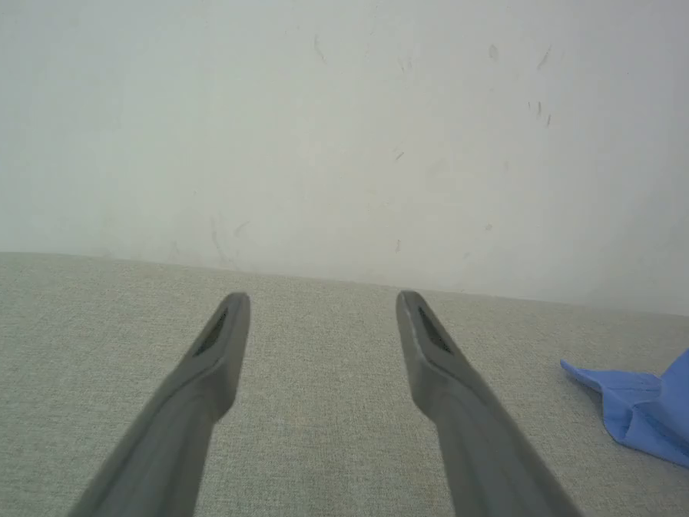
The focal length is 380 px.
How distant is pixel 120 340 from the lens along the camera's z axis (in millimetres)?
283

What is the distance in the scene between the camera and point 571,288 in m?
0.620

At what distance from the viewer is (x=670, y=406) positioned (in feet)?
0.828

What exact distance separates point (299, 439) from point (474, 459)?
0.187m

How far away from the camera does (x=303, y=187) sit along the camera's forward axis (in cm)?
50.9

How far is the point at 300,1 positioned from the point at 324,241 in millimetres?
297

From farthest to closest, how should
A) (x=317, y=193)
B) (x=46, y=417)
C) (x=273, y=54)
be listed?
(x=317, y=193)
(x=273, y=54)
(x=46, y=417)

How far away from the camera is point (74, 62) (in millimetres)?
416

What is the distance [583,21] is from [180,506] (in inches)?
22.42

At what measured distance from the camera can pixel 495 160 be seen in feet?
1.657

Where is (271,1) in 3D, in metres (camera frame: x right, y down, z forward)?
(-0.080, -0.279, 0.401)

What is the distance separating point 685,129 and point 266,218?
0.581m

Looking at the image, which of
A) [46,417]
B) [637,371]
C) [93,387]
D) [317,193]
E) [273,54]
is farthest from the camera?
[317,193]

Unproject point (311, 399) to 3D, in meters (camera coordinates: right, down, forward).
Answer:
(-0.023, 0.094, 0.255)

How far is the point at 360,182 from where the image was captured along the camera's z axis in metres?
0.511

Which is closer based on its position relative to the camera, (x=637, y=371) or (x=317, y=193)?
(x=637, y=371)

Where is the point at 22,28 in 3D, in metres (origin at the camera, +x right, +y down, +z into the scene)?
(-0.359, -0.257, 0.395)

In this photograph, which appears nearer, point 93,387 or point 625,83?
point 93,387

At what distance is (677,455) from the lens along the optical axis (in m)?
0.250

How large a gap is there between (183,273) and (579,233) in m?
0.549

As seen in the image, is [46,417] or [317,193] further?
[317,193]

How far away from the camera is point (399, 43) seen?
1.407 feet

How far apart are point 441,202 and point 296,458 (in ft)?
1.321
